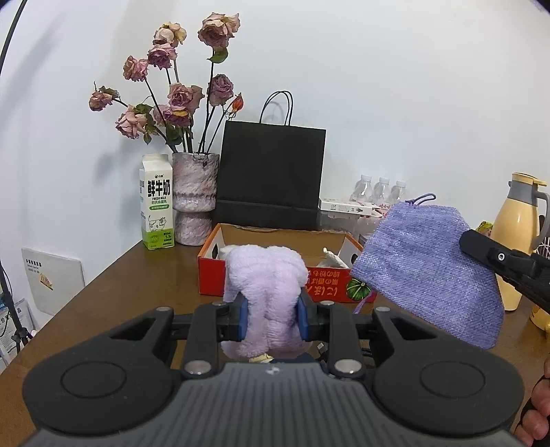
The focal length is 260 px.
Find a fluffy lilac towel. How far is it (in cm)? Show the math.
Pixel: (272, 276)
Edges: (263, 247), (266, 352)
Span in the image = √((266 − 263)² + (352 − 247)²) = 105 px
Actual span ≈ 5.8 cm
Depth = focal length × actual span ÷ span in the image = 260 × 5.8 ÷ 105 = 14.4 cm
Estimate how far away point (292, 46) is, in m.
0.622
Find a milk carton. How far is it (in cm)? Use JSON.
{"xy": [155, 174], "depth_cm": 55.5}
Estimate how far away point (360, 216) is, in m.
0.623
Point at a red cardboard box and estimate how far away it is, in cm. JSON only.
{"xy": [325, 283], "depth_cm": 42.8}
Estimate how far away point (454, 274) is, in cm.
15.4
